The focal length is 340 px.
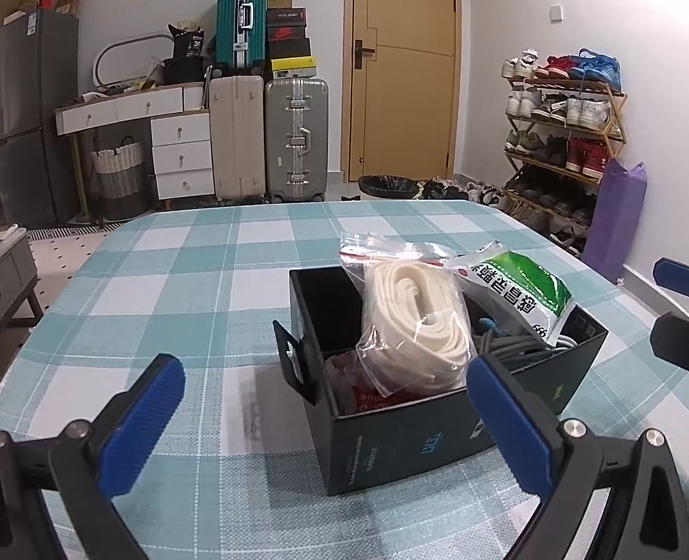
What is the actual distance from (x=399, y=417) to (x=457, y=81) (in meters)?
2.73

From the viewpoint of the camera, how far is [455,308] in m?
0.16

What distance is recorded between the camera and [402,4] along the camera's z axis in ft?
5.92

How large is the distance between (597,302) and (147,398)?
0.44m

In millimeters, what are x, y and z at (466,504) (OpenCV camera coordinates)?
(69, 124, 148)

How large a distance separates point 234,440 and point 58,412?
13.7 cm

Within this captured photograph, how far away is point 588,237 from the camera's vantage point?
3.900ft

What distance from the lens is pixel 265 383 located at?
225 millimetres

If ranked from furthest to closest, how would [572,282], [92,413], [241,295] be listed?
1. [572,282]
2. [241,295]
3. [92,413]

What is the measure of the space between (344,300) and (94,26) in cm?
260.1

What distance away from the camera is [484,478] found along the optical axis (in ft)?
0.53

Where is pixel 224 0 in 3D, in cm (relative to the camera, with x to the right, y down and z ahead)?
(-62.4, -147.9, 125.3)

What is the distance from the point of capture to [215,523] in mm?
131

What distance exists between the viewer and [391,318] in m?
0.14

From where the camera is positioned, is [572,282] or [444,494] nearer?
[444,494]

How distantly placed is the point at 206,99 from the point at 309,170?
71.9 cm

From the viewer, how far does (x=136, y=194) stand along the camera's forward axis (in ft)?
5.50

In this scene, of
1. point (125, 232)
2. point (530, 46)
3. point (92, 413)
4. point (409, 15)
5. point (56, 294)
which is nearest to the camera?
point (92, 413)

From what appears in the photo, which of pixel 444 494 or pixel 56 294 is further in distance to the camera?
pixel 56 294

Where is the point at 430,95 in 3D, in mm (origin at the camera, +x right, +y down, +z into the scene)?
(670, -1377, 2226)

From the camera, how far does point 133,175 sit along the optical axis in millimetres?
1616

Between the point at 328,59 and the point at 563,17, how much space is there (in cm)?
156.4

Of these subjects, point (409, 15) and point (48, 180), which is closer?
point (48, 180)
